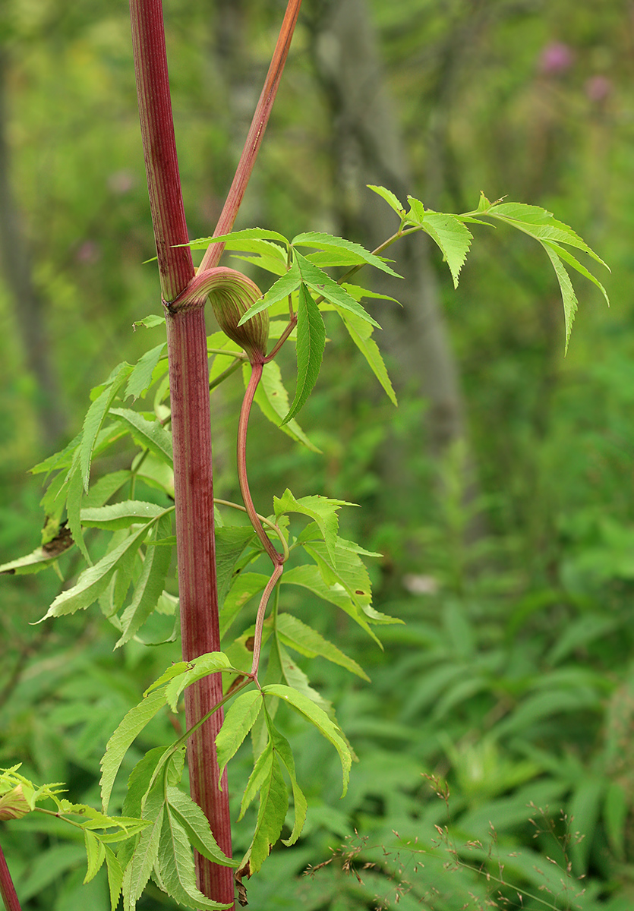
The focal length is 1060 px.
**Determine whether the green leaflet at <306, 350> is positioned at a distance of less than 380 millimeters from the camera.
A. No
B. Yes**
A. No

**Straight-line distance, the green leaflet at <306, 350> to the spot at <157, 134>?
A. 132 millimeters
B. 75 millimeters
C. 233 millimeters
D. 412 millimeters**
A. 132 millimeters

**What depth would a depth sensor at the camera report for the reddish stem branch at <243, 464>?
A. 70 millimeters
B. 140 millimeters
C. 556 millimeters
D. 279 millimeters**
C. 556 millimeters

**Along the viewing direction, how far away is the unopened bud at <235, 308>?
A. 803 millimeters
B. 550 millimeters**
B. 550 millimeters

**Less than 700 millimeters from the camera: is that where the spot at <164, 773> is?
A. No
B. Yes**
B. Yes

**What depth does the camera see the spot at <204, 629> at?
A. 858 millimeters
B. 565 millimeters**
B. 565 millimeters

**Based on this photo, what's the distance between the spot at <164, 773> and the reddish stem branch at <243, 464>?
A. 325 millimeters
B. 230 millimeters
C. 458 millimeters
D. 163 millimeters**
D. 163 millimeters

**Depth estimate for the spot at <157, 134>, please.
A. 528 millimeters
B. 1524 millimeters
C. 897 millimeters**
A. 528 millimeters

